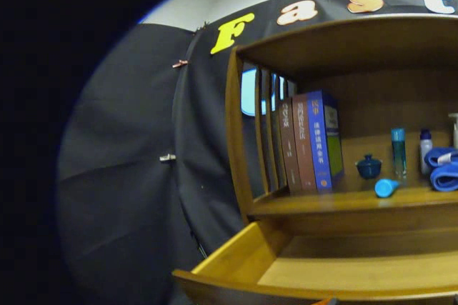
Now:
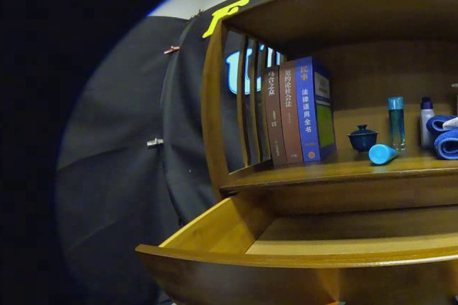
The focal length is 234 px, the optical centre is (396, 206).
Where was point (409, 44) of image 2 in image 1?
[409, 74]
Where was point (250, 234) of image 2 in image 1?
[272, 252]
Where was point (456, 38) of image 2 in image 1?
[454, 65]
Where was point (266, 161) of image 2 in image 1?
[283, 187]
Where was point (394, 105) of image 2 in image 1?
[396, 136]
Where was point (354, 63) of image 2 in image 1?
[359, 93]
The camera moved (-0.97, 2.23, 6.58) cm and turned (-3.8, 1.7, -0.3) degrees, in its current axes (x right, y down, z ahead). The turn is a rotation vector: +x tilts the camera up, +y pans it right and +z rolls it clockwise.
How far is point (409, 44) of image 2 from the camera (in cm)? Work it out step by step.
In image 1: (409, 74)
Lens distortion: too large to triangulate
Depth ≈ 50.3 cm
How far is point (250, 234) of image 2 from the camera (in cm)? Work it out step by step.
In image 1: (272, 252)
Lens distortion: too large to triangulate
Depth ≈ 33.9 cm
